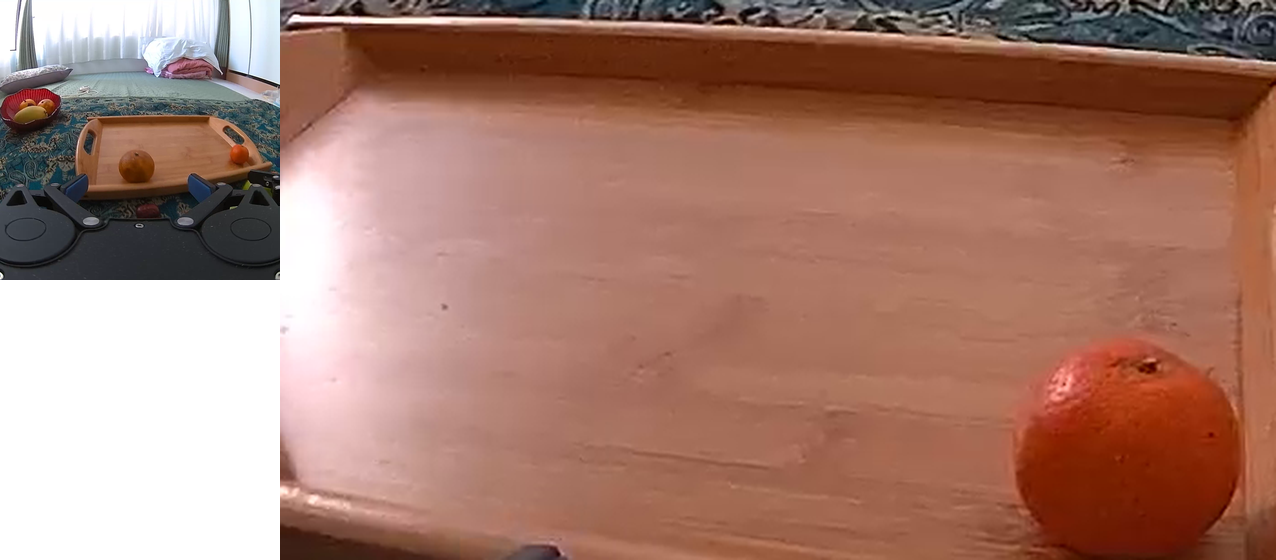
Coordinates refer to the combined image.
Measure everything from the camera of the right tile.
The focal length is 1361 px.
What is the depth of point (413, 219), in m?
0.359
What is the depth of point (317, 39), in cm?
44.0
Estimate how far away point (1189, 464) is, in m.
0.226
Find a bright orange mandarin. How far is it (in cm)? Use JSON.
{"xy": [1124, 448], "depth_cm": 22.7}
